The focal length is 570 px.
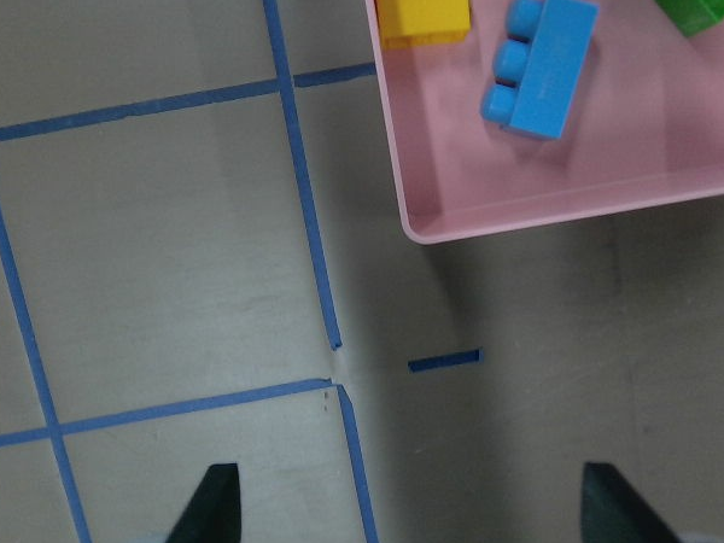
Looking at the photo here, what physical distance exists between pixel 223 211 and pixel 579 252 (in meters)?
0.287

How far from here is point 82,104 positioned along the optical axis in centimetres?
43.1

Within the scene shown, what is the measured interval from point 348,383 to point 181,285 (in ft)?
0.519

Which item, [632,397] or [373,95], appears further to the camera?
[632,397]

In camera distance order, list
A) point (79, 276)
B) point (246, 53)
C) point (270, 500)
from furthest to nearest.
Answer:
1. point (270, 500)
2. point (79, 276)
3. point (246, 53)

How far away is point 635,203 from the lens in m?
0.348

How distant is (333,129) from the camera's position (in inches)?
17.10

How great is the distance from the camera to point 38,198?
44.5cm

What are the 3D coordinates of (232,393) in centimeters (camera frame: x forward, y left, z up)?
(47.7, 10.9, -10.3)

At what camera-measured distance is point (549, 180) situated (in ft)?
1.453

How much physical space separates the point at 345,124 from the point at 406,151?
0.051 m

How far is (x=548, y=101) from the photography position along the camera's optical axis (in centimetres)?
39.5

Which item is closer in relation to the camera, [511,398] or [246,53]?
[246,53]

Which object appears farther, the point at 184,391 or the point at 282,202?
the point at 184,391

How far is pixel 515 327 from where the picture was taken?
0.467 meters

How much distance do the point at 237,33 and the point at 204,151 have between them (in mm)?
91

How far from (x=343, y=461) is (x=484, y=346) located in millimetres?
157

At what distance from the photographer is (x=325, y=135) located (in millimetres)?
435

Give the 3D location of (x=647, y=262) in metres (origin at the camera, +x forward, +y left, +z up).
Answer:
(0.455, -0.233, 0.007)

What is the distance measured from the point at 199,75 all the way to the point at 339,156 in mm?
120

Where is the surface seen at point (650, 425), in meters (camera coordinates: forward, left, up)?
(0.485, -0.252, -0.134)

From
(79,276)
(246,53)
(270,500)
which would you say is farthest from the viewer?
(270,500)

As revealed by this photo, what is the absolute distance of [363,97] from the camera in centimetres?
43.0
